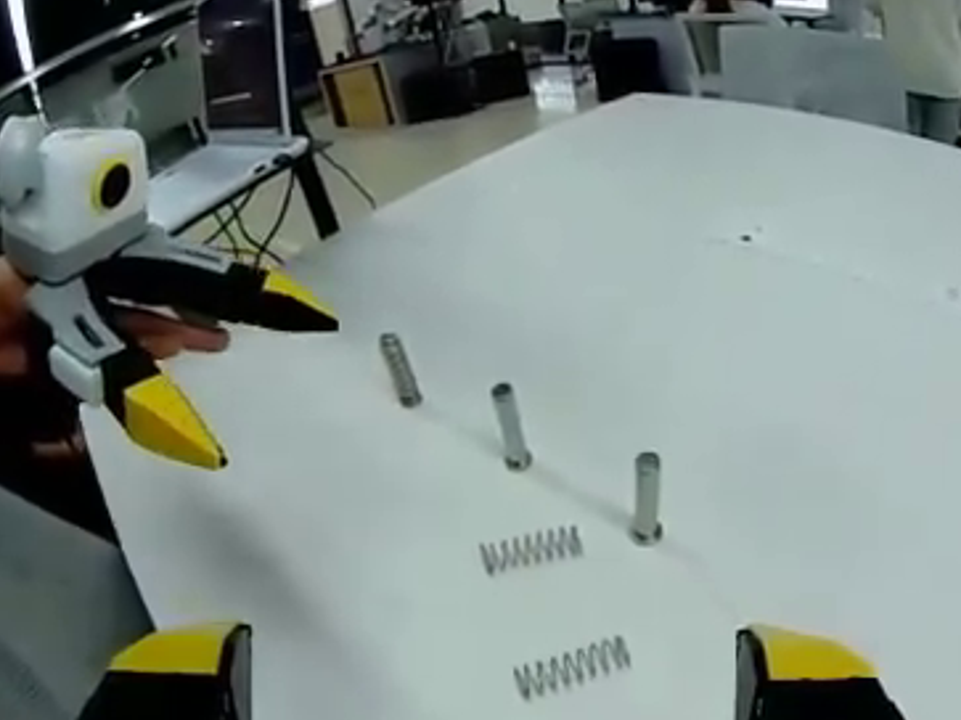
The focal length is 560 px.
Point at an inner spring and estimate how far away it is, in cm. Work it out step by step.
Pixel: (533, 549)
Edges: (483, 559), (582, 540)
Span in pixels = √((582 − 483)² + (559 − 540)²) = 101 px
Physical span ≈ 5.4 cm
Distance from the camera = focal length × physical span / span in pixels = 560 × 5.4 / 101 = 29.9 cm
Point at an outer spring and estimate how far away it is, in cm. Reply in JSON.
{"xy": [567, 668], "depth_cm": 23.4}
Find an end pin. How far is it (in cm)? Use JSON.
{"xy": [401, 369], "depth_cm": 38.3}
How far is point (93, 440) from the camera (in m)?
0.470
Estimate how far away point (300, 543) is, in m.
0.324
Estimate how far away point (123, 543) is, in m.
0.352
